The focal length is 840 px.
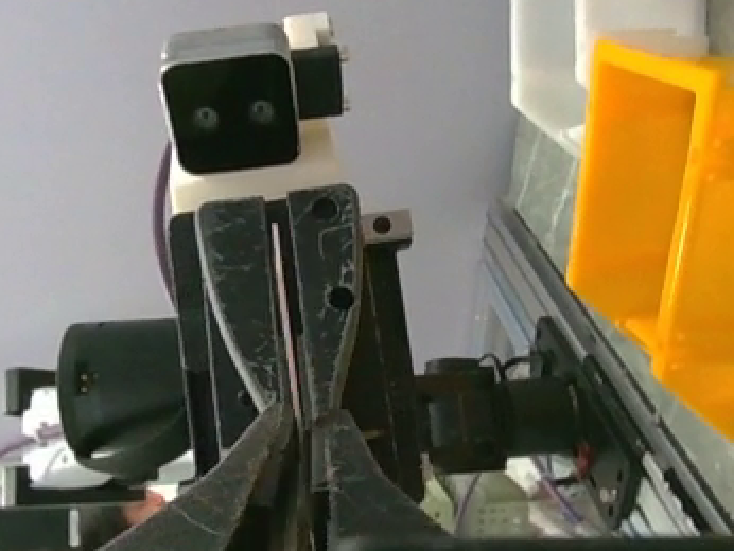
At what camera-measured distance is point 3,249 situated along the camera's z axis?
0.85 meters

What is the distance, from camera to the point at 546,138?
2.432 feet

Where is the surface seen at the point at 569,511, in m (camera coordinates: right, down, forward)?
(0.173, 0.203, 0.710)

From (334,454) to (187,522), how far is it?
28mm

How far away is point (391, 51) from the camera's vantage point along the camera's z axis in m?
0.80

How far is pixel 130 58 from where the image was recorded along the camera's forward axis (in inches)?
30.39

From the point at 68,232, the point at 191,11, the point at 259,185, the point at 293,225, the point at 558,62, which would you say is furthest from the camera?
the point at 68,232

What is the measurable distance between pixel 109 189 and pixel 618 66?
21.68 inches

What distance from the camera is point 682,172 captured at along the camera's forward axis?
1.537ft

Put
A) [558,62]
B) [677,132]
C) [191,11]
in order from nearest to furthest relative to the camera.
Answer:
[677,132] → [558,62] → [191,11]

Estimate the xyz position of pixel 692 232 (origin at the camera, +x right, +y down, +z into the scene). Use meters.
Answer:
(0.140, -0.018, 0.364)

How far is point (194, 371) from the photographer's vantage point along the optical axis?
260mm

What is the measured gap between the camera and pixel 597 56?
0.44 m

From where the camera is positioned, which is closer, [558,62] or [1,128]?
[558,62]

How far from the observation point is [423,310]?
956 millimetres

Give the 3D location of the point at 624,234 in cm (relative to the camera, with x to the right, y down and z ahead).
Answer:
(14.6, -2.3, 48.0)

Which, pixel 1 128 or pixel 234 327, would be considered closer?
pixel 234 327

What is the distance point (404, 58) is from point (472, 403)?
0.36 meters

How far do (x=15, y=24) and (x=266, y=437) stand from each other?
729 mm

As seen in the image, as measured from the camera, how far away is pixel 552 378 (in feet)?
2.22

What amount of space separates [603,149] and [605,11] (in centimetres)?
7.6

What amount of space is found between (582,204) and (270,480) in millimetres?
392

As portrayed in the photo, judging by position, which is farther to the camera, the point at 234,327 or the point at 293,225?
the point at 293,225
